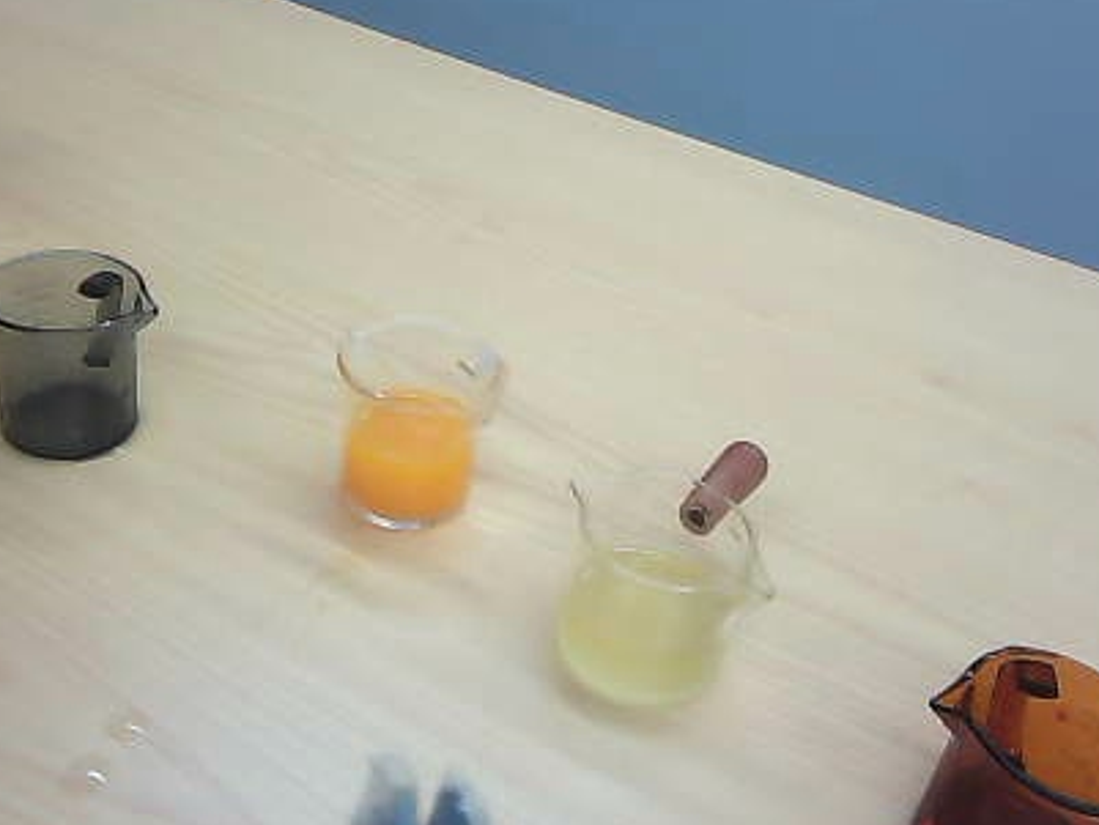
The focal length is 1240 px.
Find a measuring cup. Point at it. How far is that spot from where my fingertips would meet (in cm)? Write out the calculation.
Where the fingertips would meet: at (425, 813), depth ≈ 9.6 cm
Measuring cup: at (67, 311), depth ≈ 48.8 cm
Ahead = object depth - fingertip depth = 48.8 - 9.6 = 39.2 cm
Right of the fingertips ≈ -17.7 cm
Down from the fingertips ≈ -4.4 cm
Straight-line distance = √(ahead² + right² + down²) = √(39.2² + (-17.7)² + (-4.4)²) = 43.2 cm
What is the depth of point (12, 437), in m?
0.473
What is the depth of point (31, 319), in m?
0.479
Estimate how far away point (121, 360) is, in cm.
46.7
